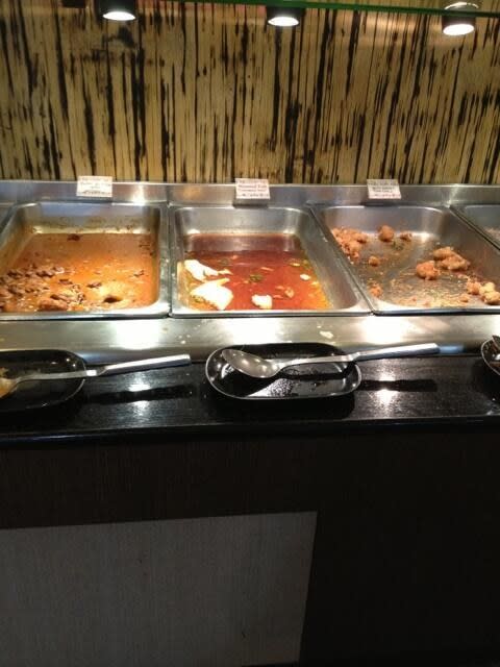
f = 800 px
(1) distance the tray with stew seen at [255, 265] and the spoon handle seen at [109, 369]
Tell me briefly.
Solution: It's about 19.6 inches.
(2) Which is closer to where the photo was taken from, the metal food tray seen at [263, 224] or the spoon handle seen at [109, 369]? Tell me briefly.
Solution: the spoon handle
(3) Can you see whether the slotted serving spoon seen at [278, 366] or the tray with stew seen at [255, 265] is farther from the camera? Tell me briefly.
Solution: The tray with stew is further away.
(4) Tell which is farther away: the spot at pixel [486, 142] or the spot at pixel [453, 509]. Tell me briefly.
Solution: The spot at pixel [486, 142], it's more distant.
